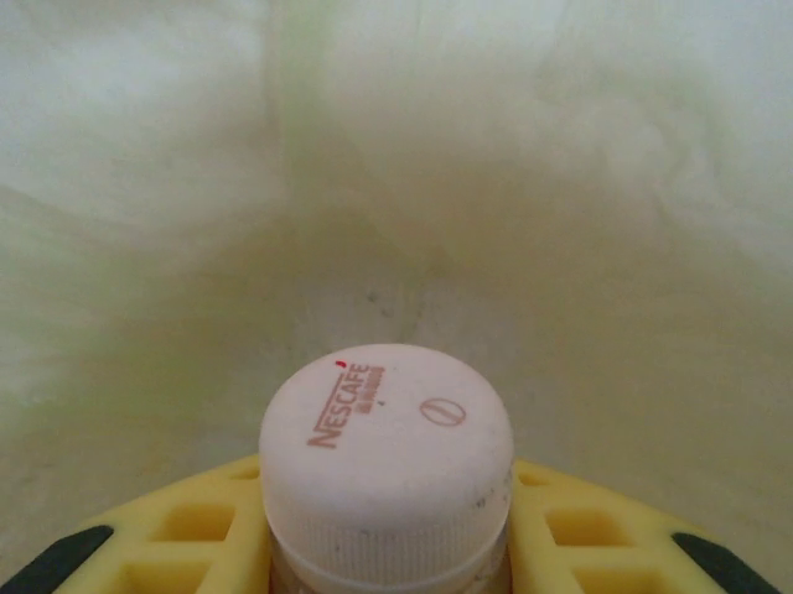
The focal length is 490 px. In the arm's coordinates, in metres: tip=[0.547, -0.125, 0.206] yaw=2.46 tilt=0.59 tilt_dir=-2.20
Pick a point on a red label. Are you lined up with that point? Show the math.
Red label: pixel (353, 395)
Where the gripper would land: (392, 478)
Offset right in the image ~ -0.005 m
Offset up in the image ~ 0.018 m
Image right, in the arm's axes = (cos(yaw), sin(yaw)) = (cos(2.46), sin(2.46)) = (-0.777, 0.630)
Image up, in the arm's axes = (-sin(yaw), cos(yaw)) = (-0.630, -0.777)
Move = offset right * image right + offset up * image up = -0.005 * (-0.777, 0.630) + 0.018 * (-0.630, -0.777) = (-0.007, -0.017) m
New position = tip + move = (0.547, -0.125) + (-0.007, -0.017) = (0.540, -0.142) m
Distance to move = sqrt((-0.007)**2 + (-0.017)**2) = 0.018 m
Lined up (within 0.02 m)? 0.018 < 0.02, so yes
